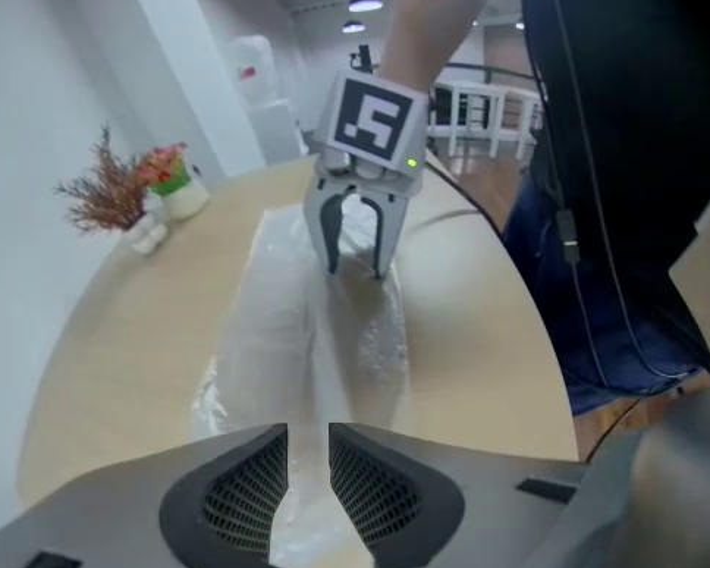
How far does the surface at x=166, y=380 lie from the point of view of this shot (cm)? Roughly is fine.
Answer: Looks like 20 centimetres.
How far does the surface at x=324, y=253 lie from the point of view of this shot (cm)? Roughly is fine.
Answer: Looks like 26 centimetres.
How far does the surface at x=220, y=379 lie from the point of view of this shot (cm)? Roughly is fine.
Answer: Looks like 20 centimetres.
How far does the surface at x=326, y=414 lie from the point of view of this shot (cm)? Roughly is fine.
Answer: Looks like 18 centimetres.
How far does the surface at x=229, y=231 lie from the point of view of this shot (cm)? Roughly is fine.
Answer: Looks like 39 centimetres.
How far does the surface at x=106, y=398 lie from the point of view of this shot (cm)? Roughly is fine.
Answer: Looks like 18 centimetres.
